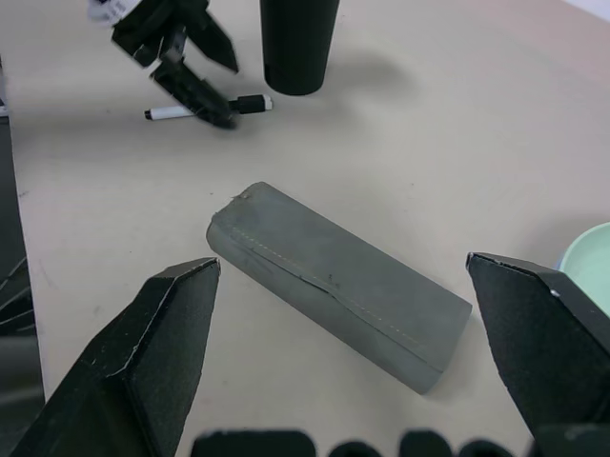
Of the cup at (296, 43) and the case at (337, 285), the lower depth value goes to the case.
